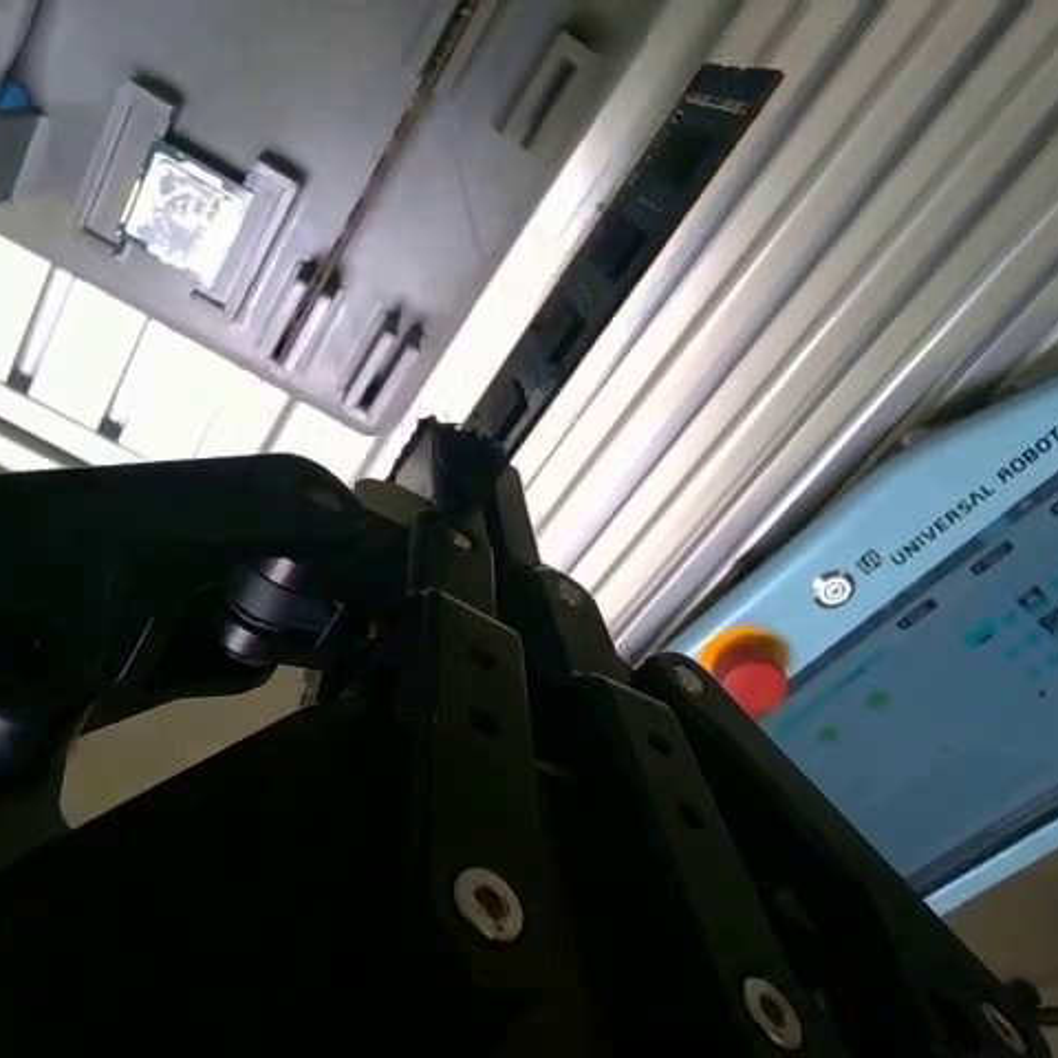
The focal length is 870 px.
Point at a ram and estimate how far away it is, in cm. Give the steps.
Position in the image: (618, 232)
Opposite edges: (489, 435), (743, 70)
Apparent size = √((743 - 489)² + (435 - 70)²) = 445 px
True size ≈ 7.2 cm
Depth = focal length × true size / apparent size = 870 × 7.2 / 445 = 14.1 cm
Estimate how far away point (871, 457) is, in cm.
36.3
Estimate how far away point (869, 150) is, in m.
0.306
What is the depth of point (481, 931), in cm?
6.0
